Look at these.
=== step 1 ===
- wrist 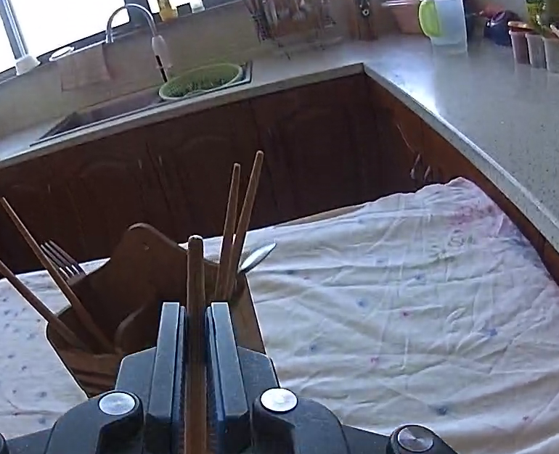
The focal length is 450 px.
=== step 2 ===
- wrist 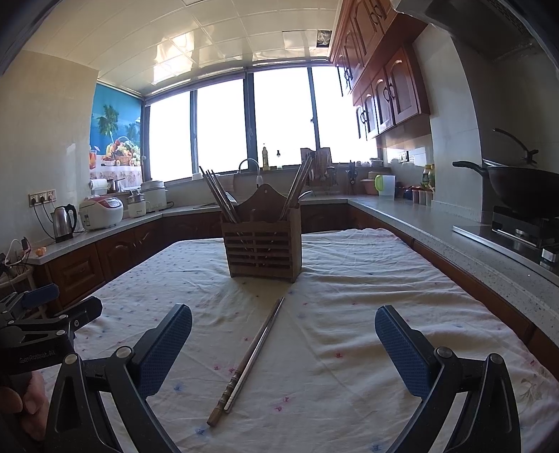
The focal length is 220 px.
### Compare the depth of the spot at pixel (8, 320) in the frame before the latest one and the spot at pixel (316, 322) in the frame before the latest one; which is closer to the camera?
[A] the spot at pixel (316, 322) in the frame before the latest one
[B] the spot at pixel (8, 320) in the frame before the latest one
A

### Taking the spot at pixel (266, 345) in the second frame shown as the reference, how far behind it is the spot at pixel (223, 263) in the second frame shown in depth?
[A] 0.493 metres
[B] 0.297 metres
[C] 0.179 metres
B

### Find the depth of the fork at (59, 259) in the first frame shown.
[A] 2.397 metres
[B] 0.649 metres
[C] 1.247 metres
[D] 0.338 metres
D

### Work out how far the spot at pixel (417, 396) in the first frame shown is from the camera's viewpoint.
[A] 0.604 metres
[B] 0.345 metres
B

